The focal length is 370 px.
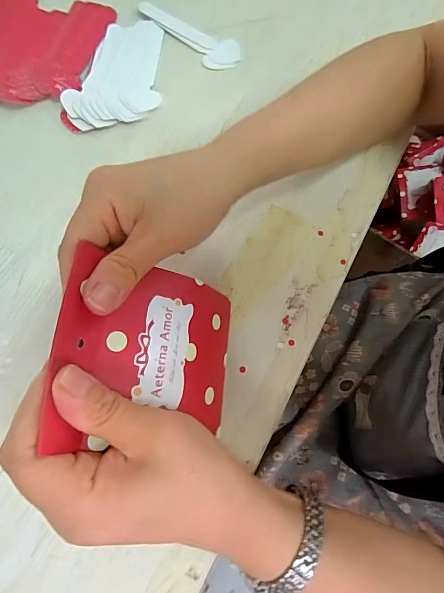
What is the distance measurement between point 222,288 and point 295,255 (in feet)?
0.22

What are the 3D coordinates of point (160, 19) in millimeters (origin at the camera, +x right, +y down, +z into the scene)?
(-65, -298, 375)

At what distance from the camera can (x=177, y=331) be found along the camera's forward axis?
0.717ft

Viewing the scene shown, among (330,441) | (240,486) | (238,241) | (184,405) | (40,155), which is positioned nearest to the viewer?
(240,486)

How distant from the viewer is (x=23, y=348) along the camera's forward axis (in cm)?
29.7

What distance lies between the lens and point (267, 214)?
314mm

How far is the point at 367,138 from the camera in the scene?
0.922 feet

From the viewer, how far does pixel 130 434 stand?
17.5 cm

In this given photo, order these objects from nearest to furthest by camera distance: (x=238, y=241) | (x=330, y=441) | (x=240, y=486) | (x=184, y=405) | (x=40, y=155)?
(x=240, y=486), (x=184, y=405), (x=238, y=241), (x=40, y=155), (x=330, y=441)

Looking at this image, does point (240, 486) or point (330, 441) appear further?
point (330, 441)

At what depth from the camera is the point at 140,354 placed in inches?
8.02

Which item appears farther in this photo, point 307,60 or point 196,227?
point 307,60

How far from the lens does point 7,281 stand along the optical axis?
311 mm

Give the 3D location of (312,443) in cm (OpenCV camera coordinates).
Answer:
(10.7, 16.7, 43.1)

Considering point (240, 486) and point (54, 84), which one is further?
point (54, 84)

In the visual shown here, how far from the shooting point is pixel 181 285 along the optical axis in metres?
0.23

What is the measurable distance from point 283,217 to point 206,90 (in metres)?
0.16

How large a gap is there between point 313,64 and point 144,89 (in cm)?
17.5

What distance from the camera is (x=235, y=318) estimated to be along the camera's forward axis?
292 millimetres

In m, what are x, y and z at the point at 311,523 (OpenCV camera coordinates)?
(0.051, 0.125, 0.212)

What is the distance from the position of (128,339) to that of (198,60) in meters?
0.31

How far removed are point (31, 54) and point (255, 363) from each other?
1.194 ft

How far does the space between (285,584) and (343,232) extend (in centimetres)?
24.1
